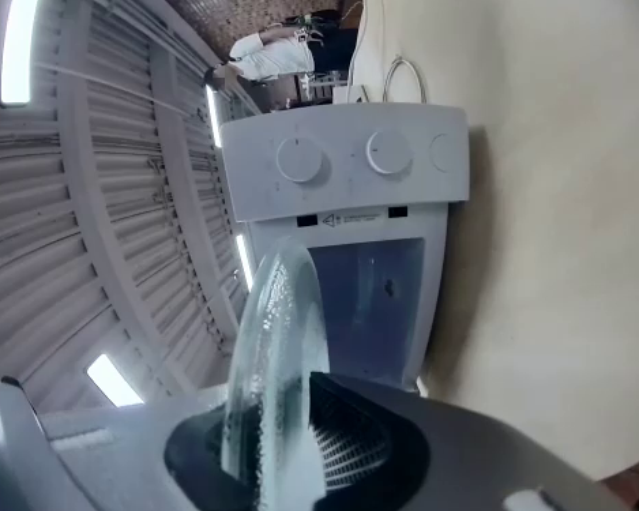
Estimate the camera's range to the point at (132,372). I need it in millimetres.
1391 millimetres
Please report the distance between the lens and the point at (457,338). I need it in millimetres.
247 millimetres
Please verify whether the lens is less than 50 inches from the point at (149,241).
No
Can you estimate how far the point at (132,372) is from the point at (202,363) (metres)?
1.297 metres
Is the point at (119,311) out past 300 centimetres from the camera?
No
